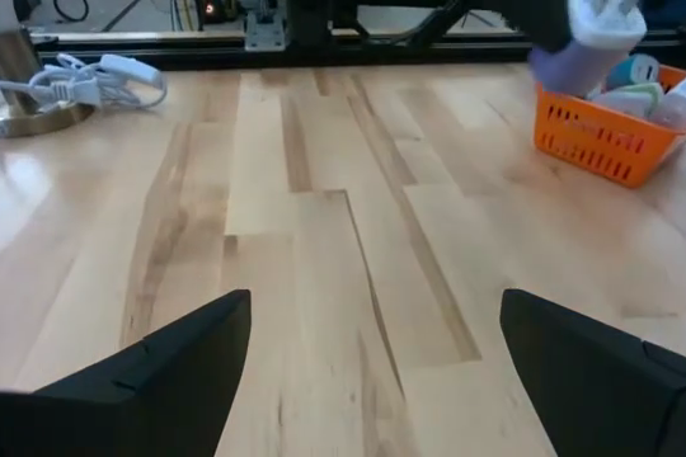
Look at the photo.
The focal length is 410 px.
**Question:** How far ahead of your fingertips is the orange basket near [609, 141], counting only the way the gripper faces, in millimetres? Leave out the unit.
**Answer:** 229

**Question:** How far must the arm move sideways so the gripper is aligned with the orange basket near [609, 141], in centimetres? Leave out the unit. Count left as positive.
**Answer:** -19.8

